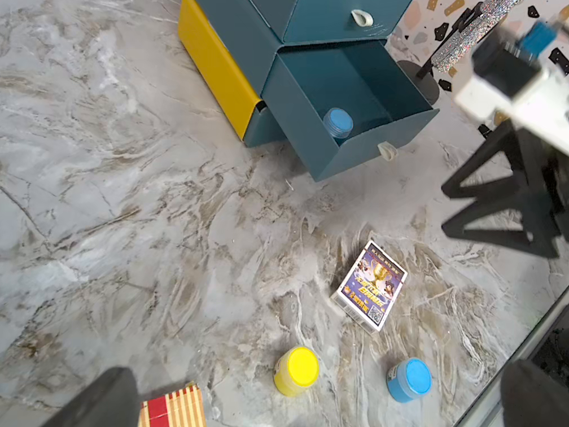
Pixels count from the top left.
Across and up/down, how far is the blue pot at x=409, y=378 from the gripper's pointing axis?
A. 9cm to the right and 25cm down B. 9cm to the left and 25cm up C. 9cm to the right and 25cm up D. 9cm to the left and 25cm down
A

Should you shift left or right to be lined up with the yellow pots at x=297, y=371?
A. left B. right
A

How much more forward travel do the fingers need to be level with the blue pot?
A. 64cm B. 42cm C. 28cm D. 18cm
D

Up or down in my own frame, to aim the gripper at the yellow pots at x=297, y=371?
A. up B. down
B

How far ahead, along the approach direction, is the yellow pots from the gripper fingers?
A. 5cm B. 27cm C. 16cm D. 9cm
C

